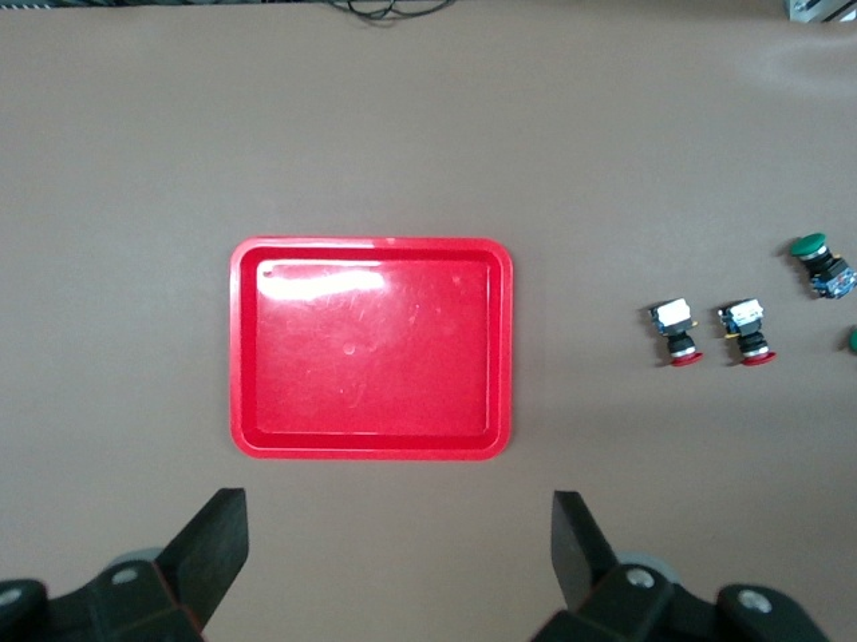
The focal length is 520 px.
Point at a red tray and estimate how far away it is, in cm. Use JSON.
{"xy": [370, 344], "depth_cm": 64.2}
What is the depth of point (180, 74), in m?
0.631
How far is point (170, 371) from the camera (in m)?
0.642
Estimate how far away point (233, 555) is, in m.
0.142
